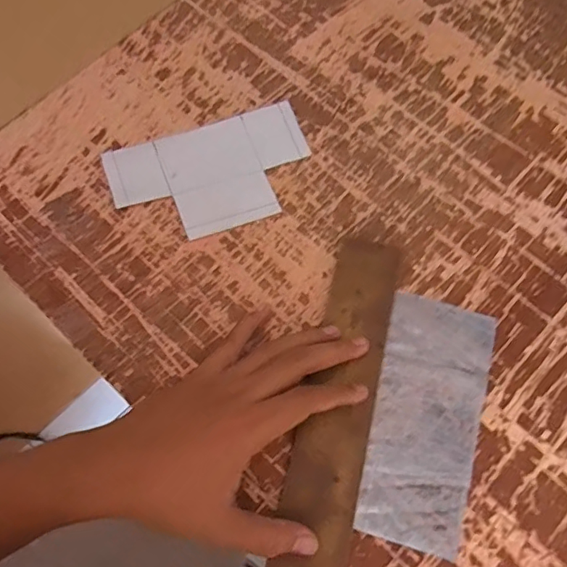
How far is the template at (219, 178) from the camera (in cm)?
44.3
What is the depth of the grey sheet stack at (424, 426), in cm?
37.0
